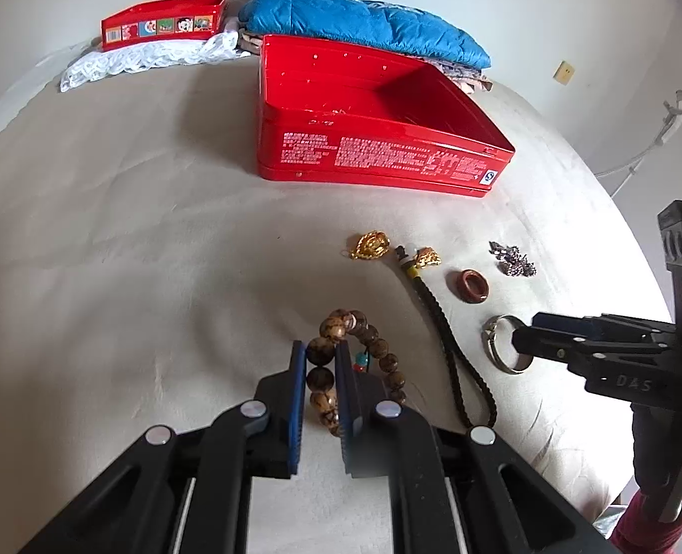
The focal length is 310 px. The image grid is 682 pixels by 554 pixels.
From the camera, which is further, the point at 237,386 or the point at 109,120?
the point at 109,120

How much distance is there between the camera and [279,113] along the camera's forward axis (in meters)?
0.189

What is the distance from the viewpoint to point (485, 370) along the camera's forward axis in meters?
0.195

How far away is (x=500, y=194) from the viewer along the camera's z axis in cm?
32.5

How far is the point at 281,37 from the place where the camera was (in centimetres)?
29.9

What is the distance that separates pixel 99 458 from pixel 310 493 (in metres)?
0.117

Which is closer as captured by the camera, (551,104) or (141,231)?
(141,231)

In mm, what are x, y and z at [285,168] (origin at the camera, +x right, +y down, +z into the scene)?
(-43, -87, 231)

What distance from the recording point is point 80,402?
0.379 feet

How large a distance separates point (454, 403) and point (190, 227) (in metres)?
0.213

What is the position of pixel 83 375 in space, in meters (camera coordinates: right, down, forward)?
(-0.147, 0.058, 0.124)

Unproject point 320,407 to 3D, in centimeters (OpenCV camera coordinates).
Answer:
(-0.8, 5.5, 12.3)

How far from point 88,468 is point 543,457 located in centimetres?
30.0

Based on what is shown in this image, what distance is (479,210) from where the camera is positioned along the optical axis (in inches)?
11.55

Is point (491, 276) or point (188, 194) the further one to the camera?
point (491, 276)

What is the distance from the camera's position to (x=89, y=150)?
0.695 ft

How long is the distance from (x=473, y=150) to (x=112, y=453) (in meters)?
0.349

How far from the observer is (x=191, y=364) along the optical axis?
0.150 m

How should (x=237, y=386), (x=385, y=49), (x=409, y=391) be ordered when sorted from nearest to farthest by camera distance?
(x=237, y=386)
(x=409, y=391)
(x=385, y=49)

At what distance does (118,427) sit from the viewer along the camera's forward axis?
118 mm

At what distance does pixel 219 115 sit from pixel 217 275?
0.201m

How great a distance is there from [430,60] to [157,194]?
20.51 inches

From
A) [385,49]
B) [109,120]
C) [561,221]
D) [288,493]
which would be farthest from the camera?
[385,49]
